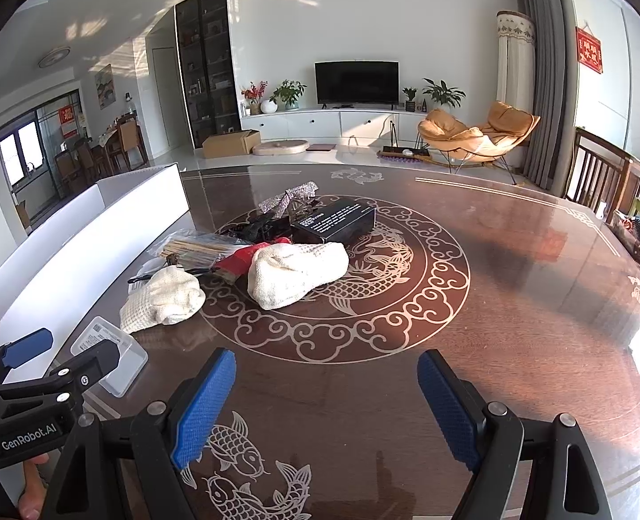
Operator: Which one is more in the foreground, point (524, 383) or point (359, 230)?
Robot: point (524, 383)
Operator: Which is nearer to us in this shot, point (418, 335) or point (445, 135)?
Robot: point (418, 335)
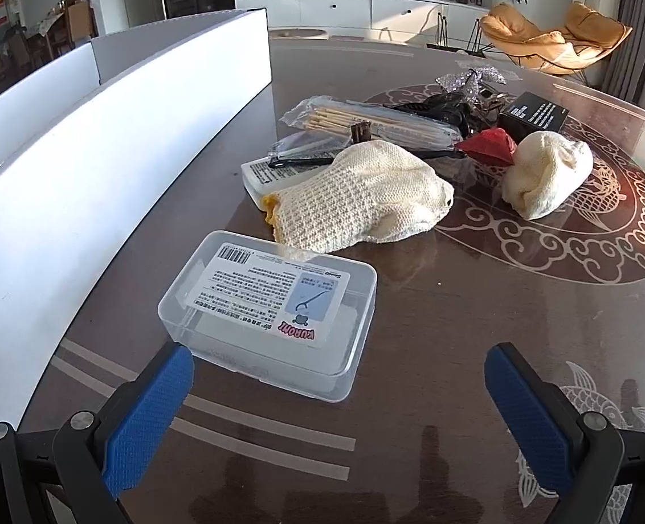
Operator: Which one is more in the foreground, point (390, 212) or point (496, 474)?
Robot: point (496, 474)
Operator: Which is nearer to us in this shot, point (223, 445) or point (109, 255)?
Robot: point (223, 445)
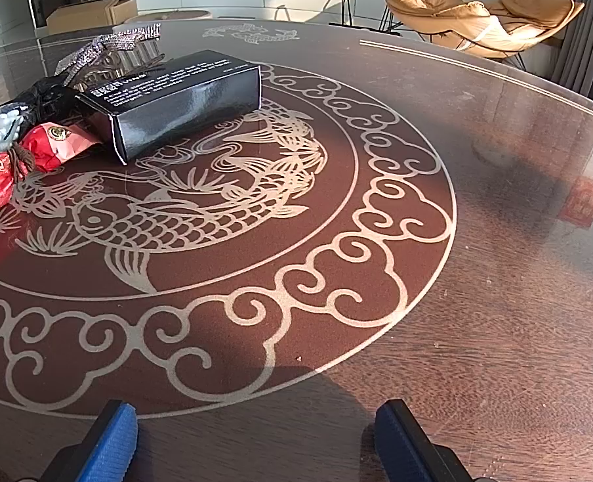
Operator: Which one is more in the foreground, point (29, 145) or point (351, 350)?
Robot: point (351, 350)
Operator: Which is nearer to us in this shot, point (338, 222) or point (251, 159)?
Robot: point (338, 222)
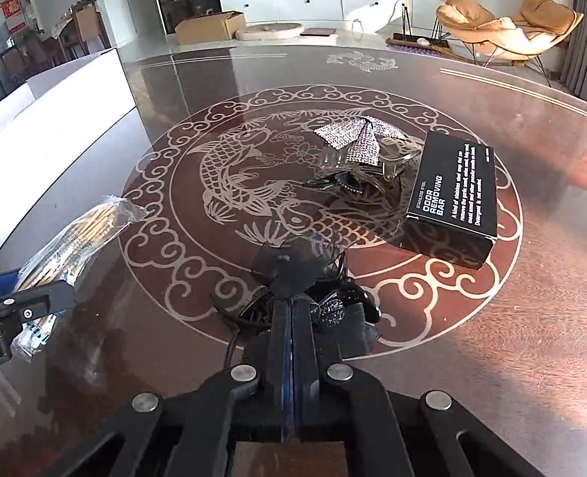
Operator: Which one is more in the foreground, point (313, 423) or point (333, 359)?
Robot: point (313, 423)
Operator: Which is nearer to us in this shot, point (84, 32) or point (424, 204)?
Robot: point (424, 204)
